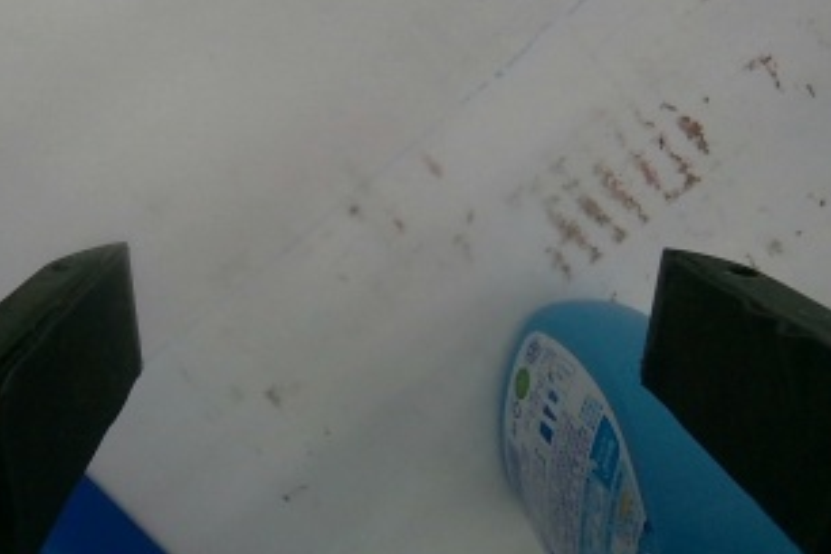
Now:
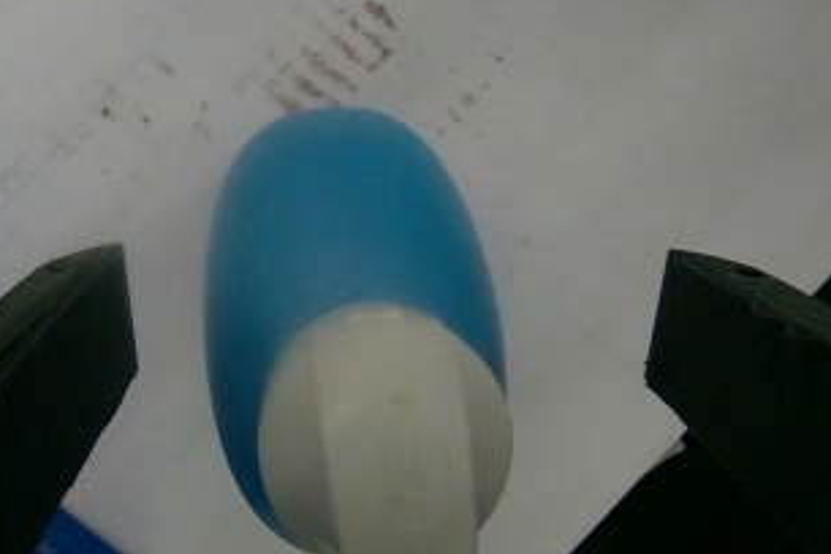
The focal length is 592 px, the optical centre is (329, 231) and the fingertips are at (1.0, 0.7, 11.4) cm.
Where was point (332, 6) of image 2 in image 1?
[640, 117]
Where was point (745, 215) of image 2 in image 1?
out of view
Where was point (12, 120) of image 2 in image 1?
[244, 207]
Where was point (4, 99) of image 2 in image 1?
[239, 181]
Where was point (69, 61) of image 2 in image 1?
[321, 145]
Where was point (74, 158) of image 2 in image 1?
[310, 259]
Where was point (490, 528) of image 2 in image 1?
out of view
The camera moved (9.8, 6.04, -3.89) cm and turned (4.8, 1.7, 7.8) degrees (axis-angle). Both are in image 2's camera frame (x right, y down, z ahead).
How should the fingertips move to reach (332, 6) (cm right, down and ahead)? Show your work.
In image 1: (640, 117)
Lens distortion: small
With the camera's turn undone = (640, 117) rotated by (-4.8, -1.7, -7.8) degrees = (599, 130)
Parallax in x = 599 - 332 = 267 px
Pixels from centre = 599 - 329 = 270 px
Depth = (focal length × move right - pixels from centre × move ahead) / parallax = (592 × 9.8 - 270 × (-3.89)) / 267 = (5801.6 - (-1050.3)) / 267 = 6851.9 / 267 = 25.7 cm
Right of the camera = (x - centre x) × depth / focal length = (332 - 329) × 25.7 / 592 = 0.1 cm
Down from the camera = (y - centre y) × depth / focal length = (6 - 231) × 25.7 / 592 = -9.8 cm
Offset = (right, down, depth) - fingertips = (0.1, -9.8, 25.7) - (1.0, 0.7, 11.4) = (-0.9, -10.5, 14.3) cm
Is that point where the fingertips would close? no
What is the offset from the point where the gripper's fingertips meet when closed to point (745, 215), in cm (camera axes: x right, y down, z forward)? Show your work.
In image 1: out of view, so can't triangulate
Estimated depth ≈ 27.4 cm
Right of the camera ≈ 19.5 cm
Down from the camera ≈ -0.7 cm
Offset = (right, down, depth) - fingertips = (19.5, -0.7, 27.4) - (1.0, 0.7, 11.4) = (18.5, -1.4, 16.0) cm
Is that point where the fingertips would close? no
